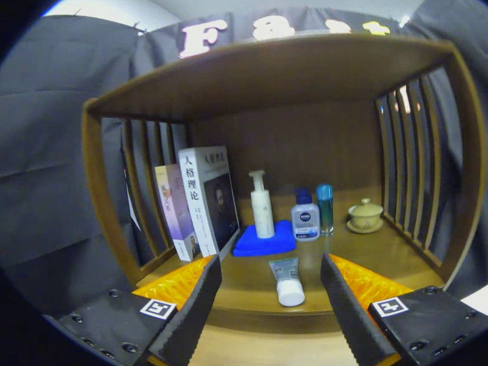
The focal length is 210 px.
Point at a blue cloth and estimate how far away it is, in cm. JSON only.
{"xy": [250, 245], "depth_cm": 40.9}
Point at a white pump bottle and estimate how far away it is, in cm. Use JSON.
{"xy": [261, 204], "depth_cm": 45.0}
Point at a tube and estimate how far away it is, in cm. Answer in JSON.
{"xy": [289, 294], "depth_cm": 23.5}
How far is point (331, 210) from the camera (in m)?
0.442
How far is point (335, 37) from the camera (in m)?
0.169
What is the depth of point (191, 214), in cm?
35.9
